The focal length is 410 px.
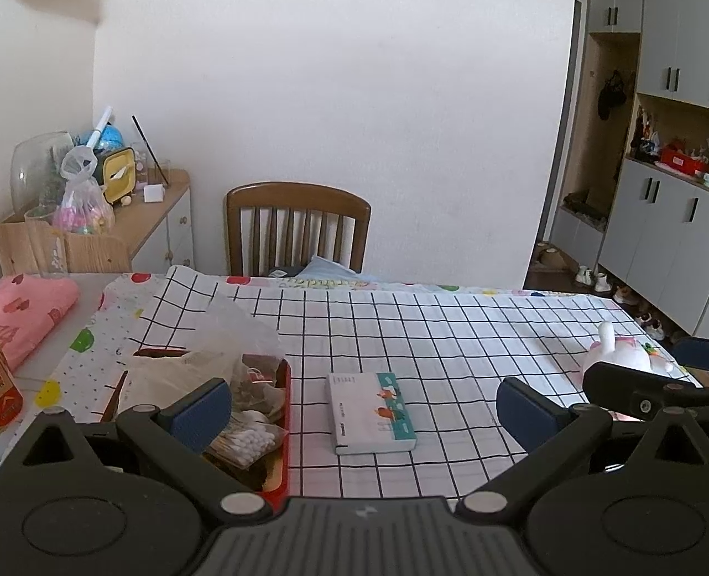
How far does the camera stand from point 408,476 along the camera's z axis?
1.270ft

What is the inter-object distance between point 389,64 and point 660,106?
219.6 centimetres

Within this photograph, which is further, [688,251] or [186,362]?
[688,251]

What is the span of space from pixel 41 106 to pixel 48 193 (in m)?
0.327

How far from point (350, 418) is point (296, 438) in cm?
6.2

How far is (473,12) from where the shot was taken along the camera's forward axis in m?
1.101

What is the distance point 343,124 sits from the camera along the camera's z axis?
4.056 ft

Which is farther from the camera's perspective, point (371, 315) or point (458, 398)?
point (371, 315)

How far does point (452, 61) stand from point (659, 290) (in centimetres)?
192.5

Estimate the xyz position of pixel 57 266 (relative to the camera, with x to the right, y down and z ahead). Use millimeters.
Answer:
(-573, -39, 649)

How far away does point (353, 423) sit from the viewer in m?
0.421

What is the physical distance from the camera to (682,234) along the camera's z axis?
71.64 inches

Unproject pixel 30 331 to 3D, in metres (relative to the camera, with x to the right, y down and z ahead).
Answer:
(-0.478, 0.066, 0.470)

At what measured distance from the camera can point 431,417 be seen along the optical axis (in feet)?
1.532

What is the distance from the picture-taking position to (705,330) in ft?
5.439

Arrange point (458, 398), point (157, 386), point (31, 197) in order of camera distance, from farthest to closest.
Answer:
point (31, 197) → point (458, 398) → point (157, 386)

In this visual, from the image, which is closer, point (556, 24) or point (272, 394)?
point (272, 394)

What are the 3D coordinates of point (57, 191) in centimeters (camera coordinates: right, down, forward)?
(-61.0, -19.5, 67.3)

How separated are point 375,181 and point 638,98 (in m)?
2.155

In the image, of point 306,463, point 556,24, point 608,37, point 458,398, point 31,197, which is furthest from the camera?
point 608,37

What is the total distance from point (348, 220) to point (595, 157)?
8.586 feet

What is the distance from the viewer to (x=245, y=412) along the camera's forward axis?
0.372 metres

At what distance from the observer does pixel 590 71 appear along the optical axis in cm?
254.0
